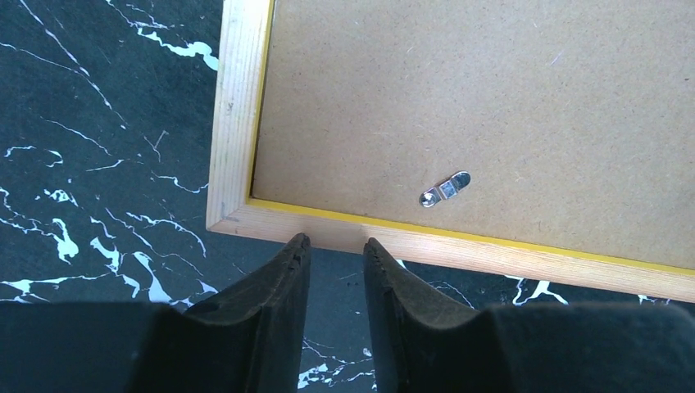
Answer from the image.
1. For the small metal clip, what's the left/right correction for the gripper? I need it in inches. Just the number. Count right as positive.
+2
